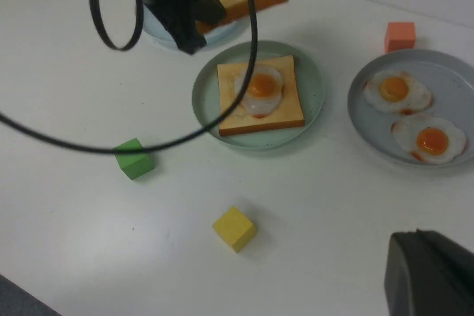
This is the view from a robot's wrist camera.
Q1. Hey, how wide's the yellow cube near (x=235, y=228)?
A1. about 43 millimetres

